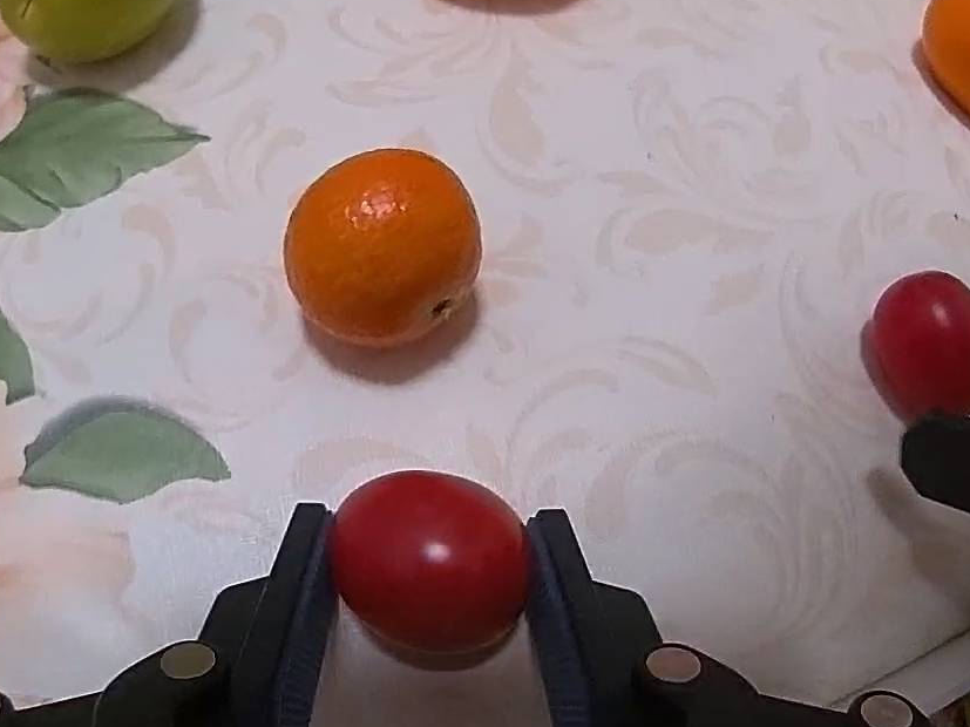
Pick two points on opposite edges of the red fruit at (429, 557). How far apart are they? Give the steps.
Physical span: about 2.7 cm
Edges: (411, 650), (446, 474)
Span in pixels = sqrt((446 - 411)^2 + (650 - 474)^2) = 179 px
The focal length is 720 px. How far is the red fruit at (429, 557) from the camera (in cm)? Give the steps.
Distance = focal length * physical span / span in pixels = 720 * 2.7 / 179 = 10.9 cm
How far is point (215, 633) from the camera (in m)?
0.084
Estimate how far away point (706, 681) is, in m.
0.071
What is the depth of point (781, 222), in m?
0.165
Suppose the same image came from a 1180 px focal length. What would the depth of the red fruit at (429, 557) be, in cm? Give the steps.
Distance = focal length * physical span / span in pixels = 1180 * 2.7 / 179 = 17.8 cm
